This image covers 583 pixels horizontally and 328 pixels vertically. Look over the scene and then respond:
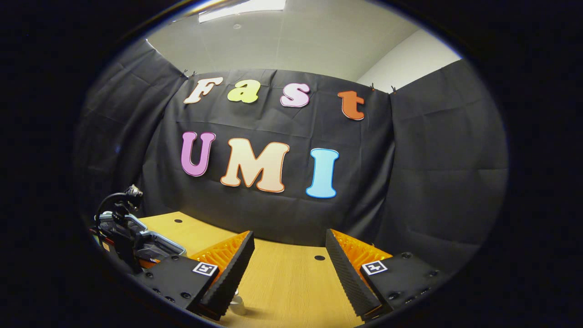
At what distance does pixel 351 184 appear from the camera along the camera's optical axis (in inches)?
33.13

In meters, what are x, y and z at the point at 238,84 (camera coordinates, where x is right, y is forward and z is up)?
(-0.451, 0.981, 0.785)

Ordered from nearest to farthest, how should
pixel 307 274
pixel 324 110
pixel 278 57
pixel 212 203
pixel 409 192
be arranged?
1. pixel 307 274
2. pixel 409 192
3. pixel 212 203
4. pixel 324 110
5. pixel 278 57

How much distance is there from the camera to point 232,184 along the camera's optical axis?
2.639ft

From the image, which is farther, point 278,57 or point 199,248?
point 278,57

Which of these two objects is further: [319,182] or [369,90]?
[369,90]

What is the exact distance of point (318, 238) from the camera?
2.568ft

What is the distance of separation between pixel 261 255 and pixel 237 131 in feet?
2.730

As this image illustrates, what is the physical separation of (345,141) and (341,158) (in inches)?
5.41

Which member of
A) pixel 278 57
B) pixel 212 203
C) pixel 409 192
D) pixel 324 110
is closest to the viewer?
pixel 409 192

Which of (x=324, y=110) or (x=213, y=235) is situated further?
(x=324, y=110)

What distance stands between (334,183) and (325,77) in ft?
3.281

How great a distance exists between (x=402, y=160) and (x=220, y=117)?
128.9cm

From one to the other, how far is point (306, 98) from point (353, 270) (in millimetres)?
1115

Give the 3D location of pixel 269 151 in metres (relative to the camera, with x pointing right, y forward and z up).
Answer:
(-0.133, 0.855, 0.103)

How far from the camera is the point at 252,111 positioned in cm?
93.0

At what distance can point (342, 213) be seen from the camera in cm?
82.2

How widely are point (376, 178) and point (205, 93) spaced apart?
5.079ft

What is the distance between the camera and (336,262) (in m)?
0.104

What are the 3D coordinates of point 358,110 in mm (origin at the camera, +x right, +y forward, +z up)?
(500, 959, 495)

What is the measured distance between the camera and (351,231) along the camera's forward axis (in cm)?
84.6

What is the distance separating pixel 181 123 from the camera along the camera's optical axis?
0.868 metres

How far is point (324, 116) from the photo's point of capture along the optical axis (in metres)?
0.936
